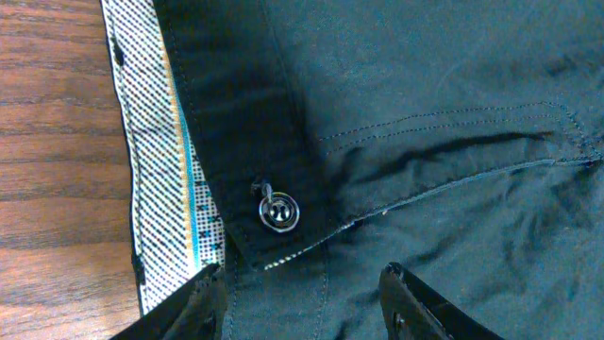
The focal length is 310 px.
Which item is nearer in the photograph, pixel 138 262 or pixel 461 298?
pixel 138 262

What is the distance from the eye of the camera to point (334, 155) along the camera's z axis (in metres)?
0.13

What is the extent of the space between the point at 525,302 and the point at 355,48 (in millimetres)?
163

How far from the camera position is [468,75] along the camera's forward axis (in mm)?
159

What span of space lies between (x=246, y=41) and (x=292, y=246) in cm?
8.1

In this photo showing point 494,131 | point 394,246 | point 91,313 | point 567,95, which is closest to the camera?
point 91,313

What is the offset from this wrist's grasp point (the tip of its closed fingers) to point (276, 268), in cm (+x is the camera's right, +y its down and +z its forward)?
(-1.0, 0.4, 2.4)

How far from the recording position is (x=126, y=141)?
0.361 ft

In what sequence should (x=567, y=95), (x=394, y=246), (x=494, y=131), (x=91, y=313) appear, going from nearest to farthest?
1. (x=91, y=313)
2. (x=394, y=246)
3. (x=494, y=131)
4. (x=567, y=95)

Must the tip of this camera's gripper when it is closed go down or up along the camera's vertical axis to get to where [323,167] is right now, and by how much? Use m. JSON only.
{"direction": "up", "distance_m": 0.035}

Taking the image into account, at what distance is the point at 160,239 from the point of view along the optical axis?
11.0 centimetres

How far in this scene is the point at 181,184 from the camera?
0.369ft

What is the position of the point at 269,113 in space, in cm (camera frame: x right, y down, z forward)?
(-1.4, -2.2, 12.2)

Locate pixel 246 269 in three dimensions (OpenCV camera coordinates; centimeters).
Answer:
(-2.2, 3.7, 11.5)

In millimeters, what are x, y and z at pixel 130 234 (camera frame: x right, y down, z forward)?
(-63, 23, 110)

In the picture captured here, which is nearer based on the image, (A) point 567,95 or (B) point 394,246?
(B) point 394,246

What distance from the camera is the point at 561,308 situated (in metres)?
0.18

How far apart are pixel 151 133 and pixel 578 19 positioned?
0.27 m

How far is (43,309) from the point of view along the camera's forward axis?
0.332ft

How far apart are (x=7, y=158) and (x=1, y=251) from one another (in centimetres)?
3.0

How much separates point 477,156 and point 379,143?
2.19 inches

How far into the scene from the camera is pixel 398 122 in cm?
14.3

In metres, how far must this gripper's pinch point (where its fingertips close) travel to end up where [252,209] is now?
0.03

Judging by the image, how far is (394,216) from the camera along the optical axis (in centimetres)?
13.8

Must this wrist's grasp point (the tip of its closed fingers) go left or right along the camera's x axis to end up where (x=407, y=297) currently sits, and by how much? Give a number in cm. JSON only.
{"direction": "right", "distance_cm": 2.6}

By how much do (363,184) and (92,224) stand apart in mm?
104

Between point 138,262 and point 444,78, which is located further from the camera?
point 444,78
